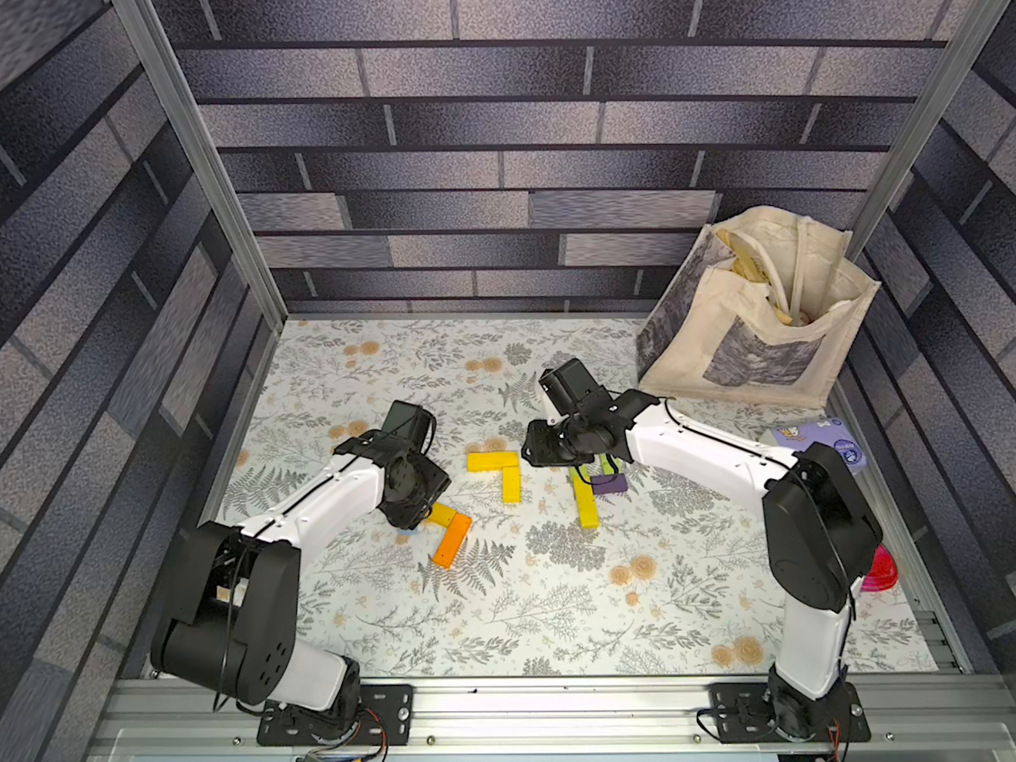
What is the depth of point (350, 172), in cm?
100.9
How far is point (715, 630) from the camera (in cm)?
82.5
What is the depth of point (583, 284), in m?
1.22
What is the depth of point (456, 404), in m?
1.09
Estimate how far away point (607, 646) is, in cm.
81.4
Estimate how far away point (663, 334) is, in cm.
111.5
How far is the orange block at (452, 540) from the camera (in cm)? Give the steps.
Physical span ~ 8.8 cm
Endpoints: (440, 566), (465, 514)
Apparent span = sqrt((465 - 440)**2 + (566 - 514)**2) = 58 px
Focal length ~ 560 px
Depth = focal length * physical span / apparent span = 560 * 8.8 / 58 = 85.0 cm
